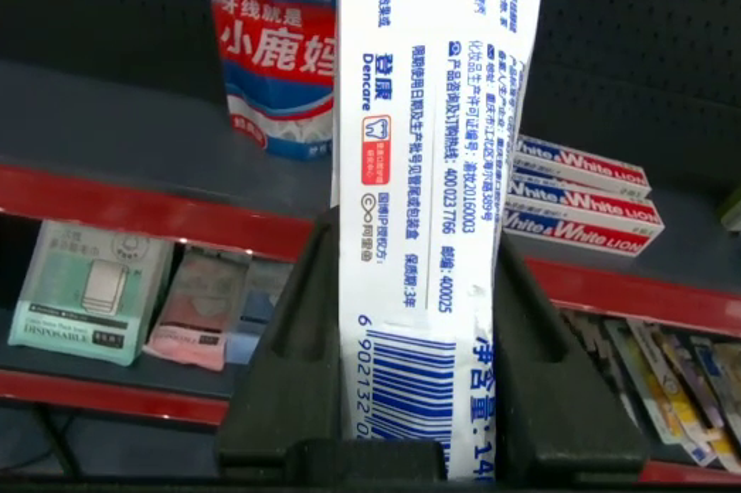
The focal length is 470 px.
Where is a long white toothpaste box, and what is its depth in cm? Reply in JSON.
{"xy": [558, 211], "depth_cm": 40.4}
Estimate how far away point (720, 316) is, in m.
0.435
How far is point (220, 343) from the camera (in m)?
0.714
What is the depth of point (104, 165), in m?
0.385
